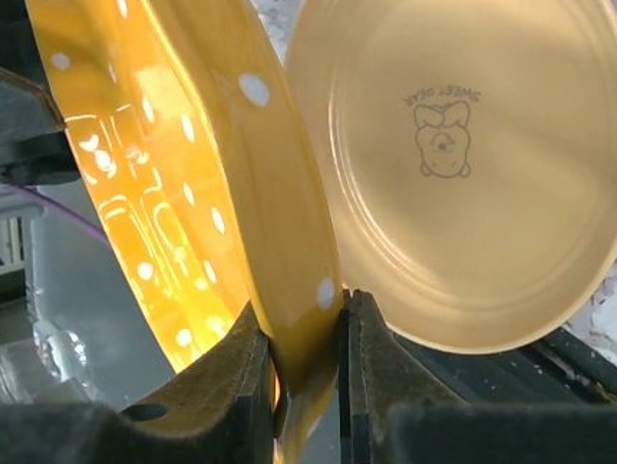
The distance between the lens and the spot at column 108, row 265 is 65.7 cm.
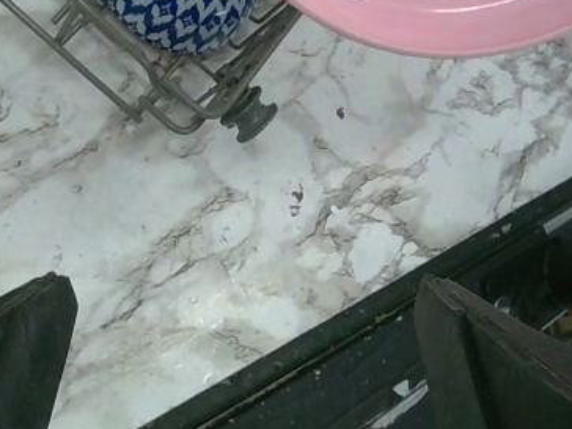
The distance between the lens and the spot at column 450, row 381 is 12.8 cm.
